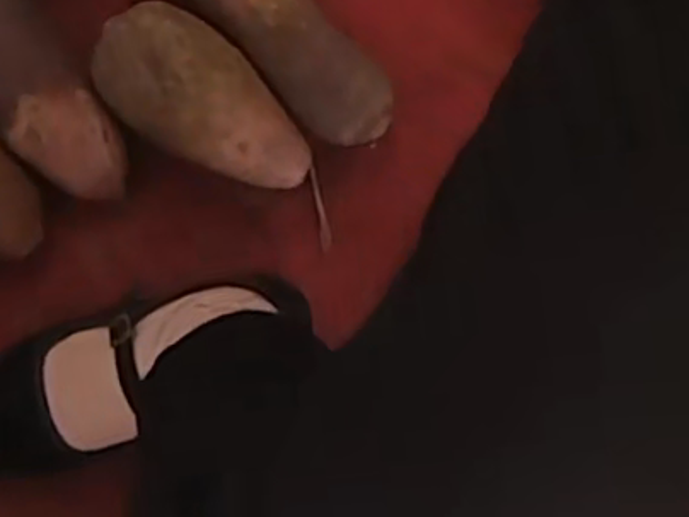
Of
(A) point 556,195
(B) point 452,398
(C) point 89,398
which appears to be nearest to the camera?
(B) point 452,398

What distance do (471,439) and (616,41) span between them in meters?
0.17

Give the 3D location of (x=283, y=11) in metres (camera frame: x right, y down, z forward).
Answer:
(-0.040, -0.163, 0.656)

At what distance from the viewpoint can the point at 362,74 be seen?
26.04 inches

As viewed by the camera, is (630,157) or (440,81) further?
(440,81)

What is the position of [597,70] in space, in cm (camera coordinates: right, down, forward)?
(9.7, -7.2, 39.8)

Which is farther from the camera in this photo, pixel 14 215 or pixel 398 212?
pixel 398 212

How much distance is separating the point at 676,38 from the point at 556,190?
7.4cm

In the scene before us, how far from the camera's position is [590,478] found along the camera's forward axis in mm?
336

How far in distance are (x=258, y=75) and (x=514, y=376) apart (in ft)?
1.17

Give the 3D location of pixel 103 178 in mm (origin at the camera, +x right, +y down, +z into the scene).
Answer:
(-159, -53, 654)

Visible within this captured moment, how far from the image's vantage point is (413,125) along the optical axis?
0.70 meters

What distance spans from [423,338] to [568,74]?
4.72 inches

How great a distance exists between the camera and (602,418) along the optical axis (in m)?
0.35

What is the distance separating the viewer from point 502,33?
2.469 feet

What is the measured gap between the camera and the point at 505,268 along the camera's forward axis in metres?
0.38

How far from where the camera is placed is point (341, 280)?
71.0 cm

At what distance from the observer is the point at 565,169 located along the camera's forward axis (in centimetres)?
39.1

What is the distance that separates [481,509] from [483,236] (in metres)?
0.11

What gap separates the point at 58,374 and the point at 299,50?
10.23 inches

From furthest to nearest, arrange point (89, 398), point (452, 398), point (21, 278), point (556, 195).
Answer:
point (21, 278) > point (89, 398) > point (556, 195) > point (452, 398)

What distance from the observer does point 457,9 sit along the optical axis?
749mm
